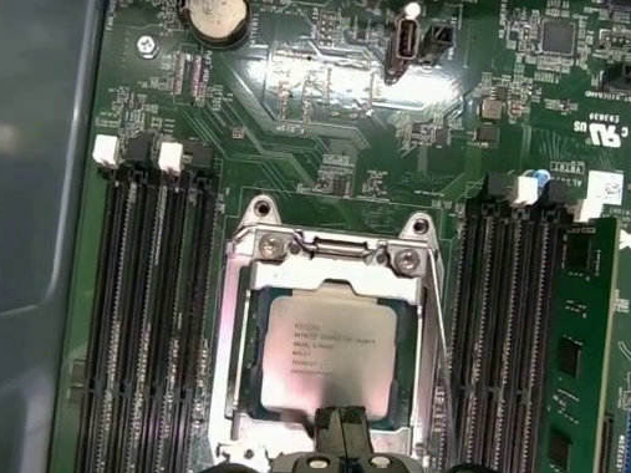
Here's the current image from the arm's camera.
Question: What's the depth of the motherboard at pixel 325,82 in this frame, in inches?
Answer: 6.9 in

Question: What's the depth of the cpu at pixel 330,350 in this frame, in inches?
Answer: 6.5 in

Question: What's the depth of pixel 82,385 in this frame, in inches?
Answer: 6.6 in

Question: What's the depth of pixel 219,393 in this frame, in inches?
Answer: 6.7 in

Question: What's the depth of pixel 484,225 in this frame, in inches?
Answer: 6.8 in

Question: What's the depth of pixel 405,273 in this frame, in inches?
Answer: 6.6 in

